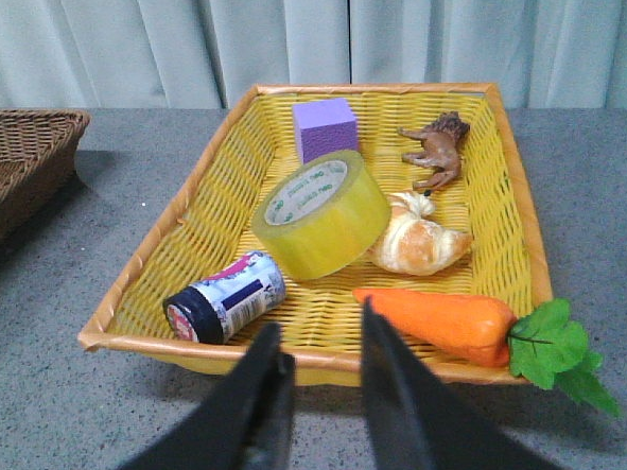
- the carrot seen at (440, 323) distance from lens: 332 millimeters
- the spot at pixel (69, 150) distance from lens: 595 millimeters
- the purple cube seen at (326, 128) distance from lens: 533 millimeters
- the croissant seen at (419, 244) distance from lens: 414 millimeters
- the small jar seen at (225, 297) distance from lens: 371 millimeters
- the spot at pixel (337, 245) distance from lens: 403 millimeters
